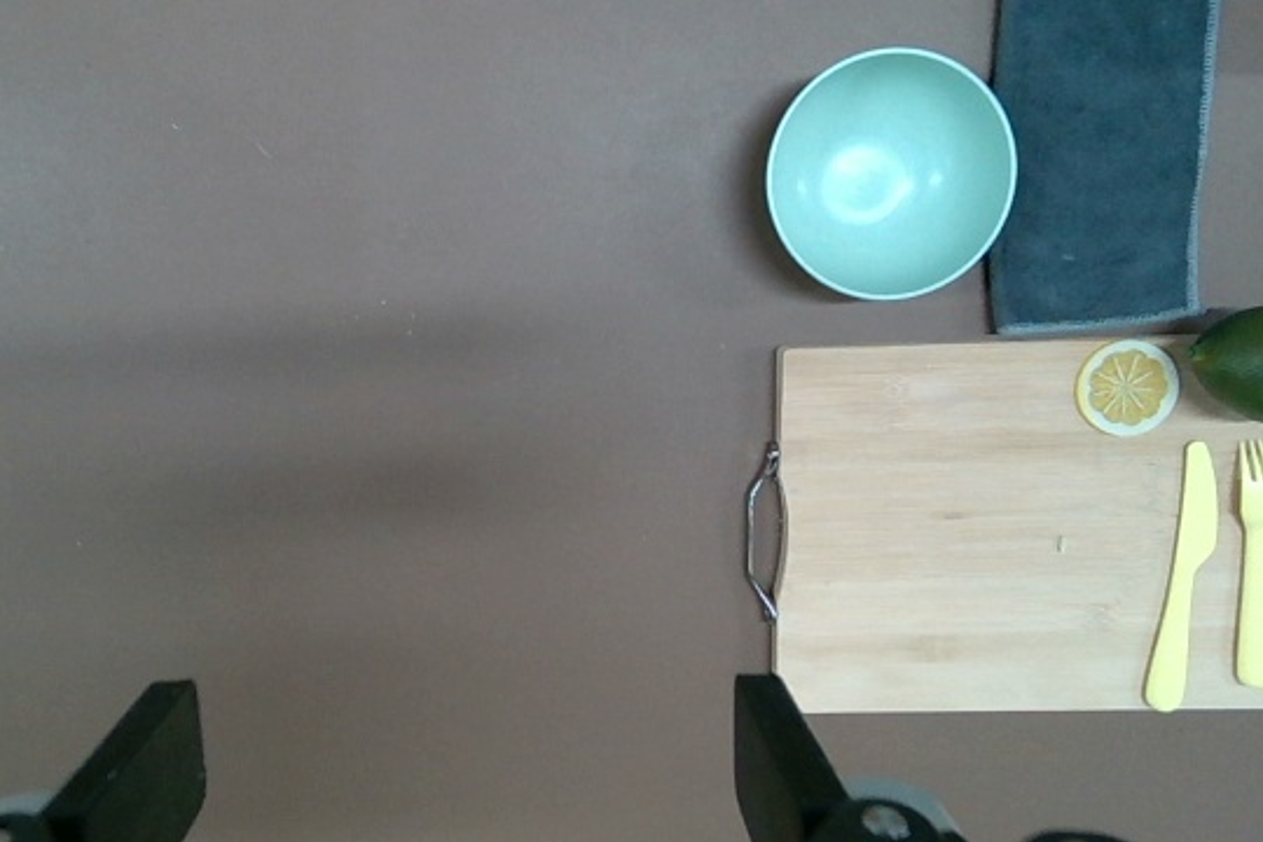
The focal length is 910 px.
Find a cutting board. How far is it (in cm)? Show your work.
Position in the image: (978, 543)
Endpoints: (1023, 341), (1027, 709)
Span in pixels = sqrt((1027 - 1023)^2 + (709 - 341)^2) = 368 px
Physical span: about 23.7 cm
Depth = focal length * physical span / span in pixels = 910 * 23.7 / 368 = 58.6 cm
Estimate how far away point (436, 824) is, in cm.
61.2
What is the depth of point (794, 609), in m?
0.57
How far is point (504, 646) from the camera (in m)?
0.59
